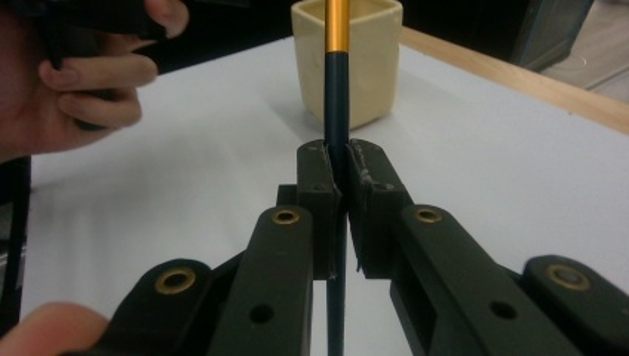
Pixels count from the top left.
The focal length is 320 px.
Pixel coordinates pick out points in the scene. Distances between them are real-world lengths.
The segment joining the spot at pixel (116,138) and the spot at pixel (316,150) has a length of 35.5 centimetres.
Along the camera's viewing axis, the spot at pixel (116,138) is 36.5 centimetres out.
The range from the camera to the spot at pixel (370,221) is 7.7 centimetres.
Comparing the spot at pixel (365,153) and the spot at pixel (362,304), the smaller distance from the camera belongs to the spot at pixel (365,153).
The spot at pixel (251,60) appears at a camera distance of 49.3 centimetres.
